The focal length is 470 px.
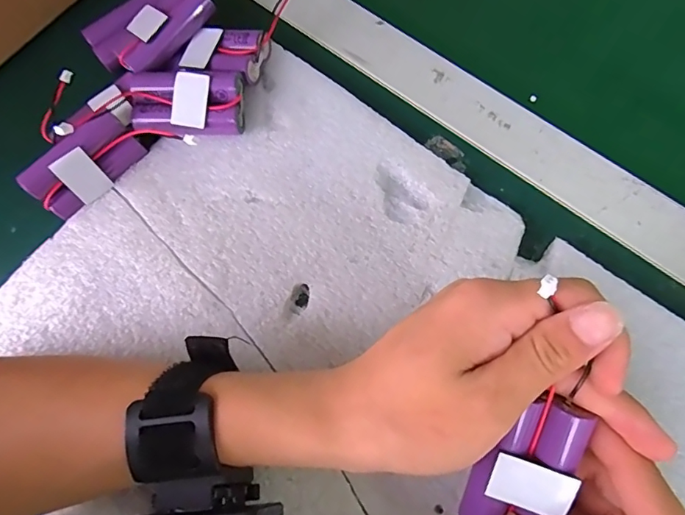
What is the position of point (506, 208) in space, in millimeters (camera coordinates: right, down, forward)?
(94, -28, 267)

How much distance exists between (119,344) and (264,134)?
0.150 m

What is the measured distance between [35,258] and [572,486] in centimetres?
30.1

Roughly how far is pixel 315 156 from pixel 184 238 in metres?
0.092

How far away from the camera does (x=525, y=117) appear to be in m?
0.293

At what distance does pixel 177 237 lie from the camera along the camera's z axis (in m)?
0.275

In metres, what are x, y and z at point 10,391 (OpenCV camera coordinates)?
(-0.143, 0.058, 0.202)

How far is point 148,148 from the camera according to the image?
0.972 ft

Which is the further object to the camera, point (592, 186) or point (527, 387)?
point (592, 186)

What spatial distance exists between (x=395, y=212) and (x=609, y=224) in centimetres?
12.4

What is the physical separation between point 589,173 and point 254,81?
8.38 inches

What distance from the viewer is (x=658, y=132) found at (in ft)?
2.433

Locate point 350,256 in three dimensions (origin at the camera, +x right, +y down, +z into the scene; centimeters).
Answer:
(0.4, -0.1, 26.6)

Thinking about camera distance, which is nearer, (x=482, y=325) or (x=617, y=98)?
(x=482, y=325)

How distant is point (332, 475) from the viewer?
0.232 metres

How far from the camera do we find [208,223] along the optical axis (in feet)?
0.904

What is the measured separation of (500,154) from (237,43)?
0.177 m

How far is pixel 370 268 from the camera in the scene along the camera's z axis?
10.37 inches

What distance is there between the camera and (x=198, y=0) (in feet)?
0.953

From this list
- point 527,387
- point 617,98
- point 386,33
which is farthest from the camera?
point 617,98

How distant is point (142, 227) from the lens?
27.7 cm

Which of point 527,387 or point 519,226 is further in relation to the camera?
point 519,226

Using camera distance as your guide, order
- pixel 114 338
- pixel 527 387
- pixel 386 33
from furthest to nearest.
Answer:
pixel 386 33 > pixel 114 338 > pixel 527 387
